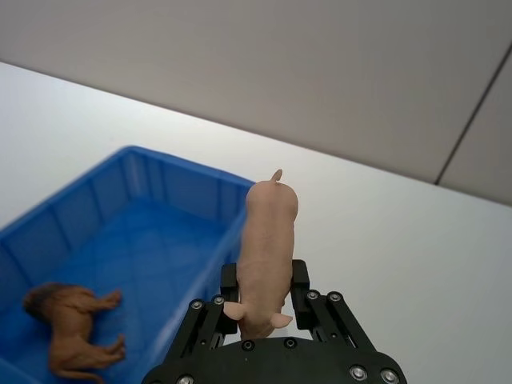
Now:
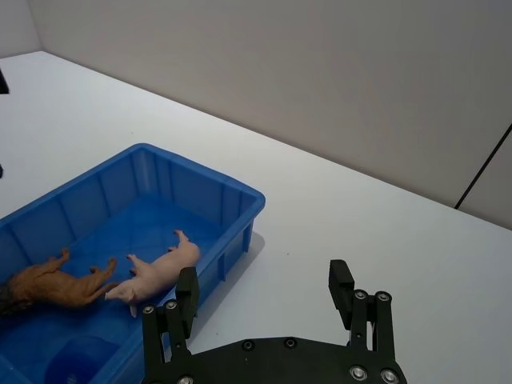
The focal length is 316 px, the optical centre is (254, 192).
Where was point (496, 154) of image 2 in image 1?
[471, 131]
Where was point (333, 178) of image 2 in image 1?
[320, 168]
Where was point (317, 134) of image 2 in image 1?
[300, 126]
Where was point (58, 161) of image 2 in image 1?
[39, 173]
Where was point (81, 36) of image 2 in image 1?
[46, 44]
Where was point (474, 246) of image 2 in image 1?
[459, 218]
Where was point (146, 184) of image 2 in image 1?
[137, 188]
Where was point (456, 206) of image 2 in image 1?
[436, 182]
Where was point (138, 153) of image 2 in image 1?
[128, 156]
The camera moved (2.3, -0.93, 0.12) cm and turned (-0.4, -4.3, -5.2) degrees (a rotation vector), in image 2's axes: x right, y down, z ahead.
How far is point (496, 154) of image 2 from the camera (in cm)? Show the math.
In image 1: (471, 131)
Lens distortion: small
With the camera's turn undone = (471, 131) rotated by (0.4, 4.3, 5.2) degrees = (513, 147)
Shift in x = 513 - 496 = 17 px
Pixels from centre = 513 - 254 = 259 px
Depth = (focal length * move right - pixels from centre * move ahead) / shift = (316 * 2.3 - 259 * 0.12) / 17 = (726.8 - 31.08) / 17 = 695.72 / 17 = 40.9 cm
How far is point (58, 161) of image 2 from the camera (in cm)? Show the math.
In image 1: (39, 173)
Lens distortion: small
With the camera's turn undone = (39, 173) rotated by (0.4, 4.3, 5.2) degrees = (74, 154)
Shift in x = 74 - 58 = 16 px
Pixels from centre = 74 - 254 = -180 px
Depth = (focal length * move right - pixels from centre * move ahead) / shift = (316 * 2.3 - (-180) * 0.12) / 16 = (726.8 - (-21.6)) / 16 = 748.4 / 16 = 46.8 cm
